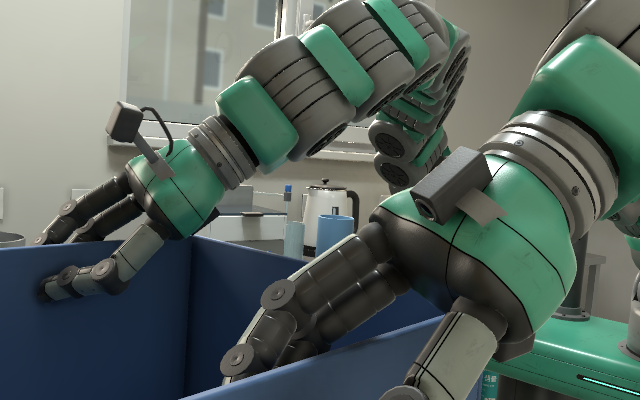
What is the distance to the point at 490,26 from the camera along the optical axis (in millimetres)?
2629

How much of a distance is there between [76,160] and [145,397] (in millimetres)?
1267

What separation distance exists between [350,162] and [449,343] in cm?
203.8

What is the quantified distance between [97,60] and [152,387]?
1.33 metres

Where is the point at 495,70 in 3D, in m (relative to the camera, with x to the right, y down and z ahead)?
(0.781, -0.576, 2.682)

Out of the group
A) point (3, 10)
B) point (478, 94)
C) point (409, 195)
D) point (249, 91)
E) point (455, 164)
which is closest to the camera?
point (455, 164)

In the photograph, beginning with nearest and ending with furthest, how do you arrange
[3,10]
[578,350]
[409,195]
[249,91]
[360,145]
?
[409,195] < [249,91] < [578,350] < [3,10] < [360,145]

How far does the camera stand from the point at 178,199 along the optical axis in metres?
0.45

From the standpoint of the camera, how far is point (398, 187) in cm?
108.4

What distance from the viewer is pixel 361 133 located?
7.692ft

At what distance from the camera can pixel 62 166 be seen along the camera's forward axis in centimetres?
164.4

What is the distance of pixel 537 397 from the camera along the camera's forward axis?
1.02 meters

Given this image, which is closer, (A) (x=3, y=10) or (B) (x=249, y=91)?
(B) (x=249, y=91)

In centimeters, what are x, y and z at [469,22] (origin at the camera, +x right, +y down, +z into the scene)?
(63.1, -75.0, 254.6)

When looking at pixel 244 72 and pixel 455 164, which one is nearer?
pixel 455 164

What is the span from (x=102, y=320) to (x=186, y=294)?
0.09 metres

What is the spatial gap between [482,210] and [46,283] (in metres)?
0.35

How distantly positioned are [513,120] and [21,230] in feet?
5.24

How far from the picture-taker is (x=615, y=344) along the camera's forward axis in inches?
37.52

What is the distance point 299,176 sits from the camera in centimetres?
211.6

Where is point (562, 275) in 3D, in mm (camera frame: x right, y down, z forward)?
(92, 29, 228)

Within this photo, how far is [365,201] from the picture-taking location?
2313 mm

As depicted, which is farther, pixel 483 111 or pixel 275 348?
pixel 483 111
